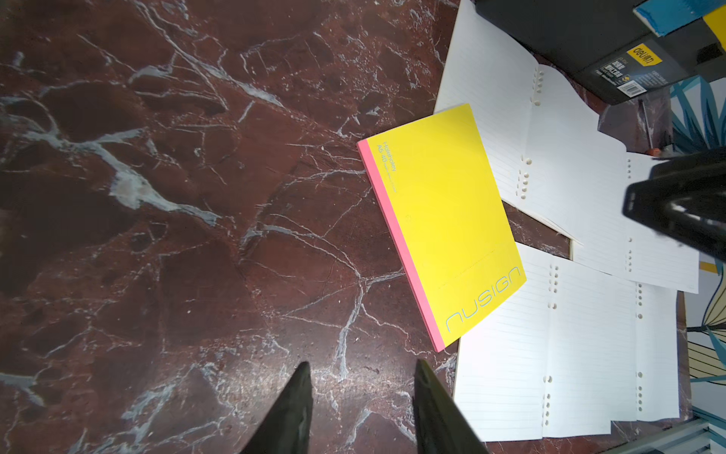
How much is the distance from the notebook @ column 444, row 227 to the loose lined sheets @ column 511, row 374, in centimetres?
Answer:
Approximately 18.5 centimetres.
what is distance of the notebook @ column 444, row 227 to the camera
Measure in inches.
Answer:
Roughly 10.8 inches.
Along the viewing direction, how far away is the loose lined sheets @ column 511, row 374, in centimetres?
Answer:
Somewhere near 29.7 centimetres.
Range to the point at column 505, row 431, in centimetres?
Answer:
Maybe 28.6 centimetres.
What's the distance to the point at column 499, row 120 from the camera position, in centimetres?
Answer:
Roughly 32.5 centimetres.
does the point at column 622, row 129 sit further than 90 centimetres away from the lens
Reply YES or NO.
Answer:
NO
